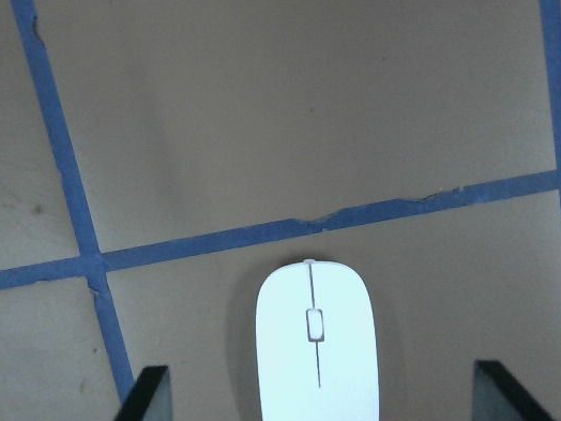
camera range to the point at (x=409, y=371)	26.6 centimeters
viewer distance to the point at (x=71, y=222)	24.6 centimeters
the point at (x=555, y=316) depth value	26.0 centimeters
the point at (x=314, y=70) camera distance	23.2 centimeters
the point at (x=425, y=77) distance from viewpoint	23.3 centimeters
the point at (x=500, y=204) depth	24.7 centimeters
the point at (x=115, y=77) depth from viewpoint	23.1 centimeters
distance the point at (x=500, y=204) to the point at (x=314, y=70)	11.3 centimeters
